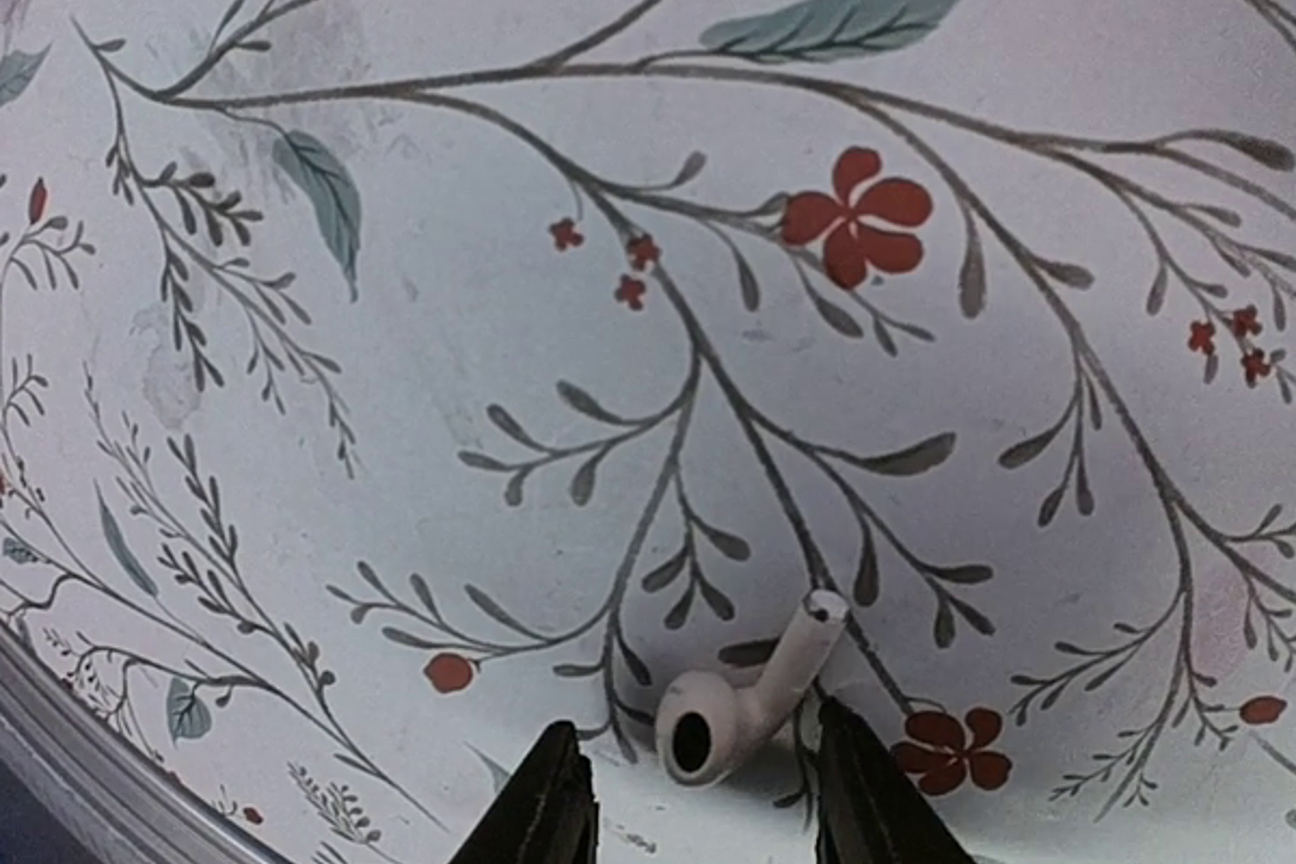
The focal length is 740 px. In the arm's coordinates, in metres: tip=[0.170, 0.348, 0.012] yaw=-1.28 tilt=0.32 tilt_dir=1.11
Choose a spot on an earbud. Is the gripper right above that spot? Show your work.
Earbud: at (713, 724)
Where the gripper would land: (703, 751)
Error right in the image ≈ 0.002 m
Error up in the image ≈ 0.007 m
Image right, in the arm's axes = (cos(yaw), sin(yaw)) = (cos(-1.28), sin(-1.28)) = (0.287, -0.958)
Image up, in the arm's axes = (-sin(yaw), cos(yaw)) = (0.958, 0.287)
Move = error right × image right + error up × image up = 0.002 × (0.287, -0.958) + 0.007 × (0.958, 0.287) = (0.007, 0.000) m
New position = tip + move = (0.170, 0.348) + (0.007, 0.000) = (0.177, 0.348) m
Distance to move = √(0.007² + 0.000²) = 0.007 m
Lined up (within 0.02 m)? 0.007 < 0.02, so yes
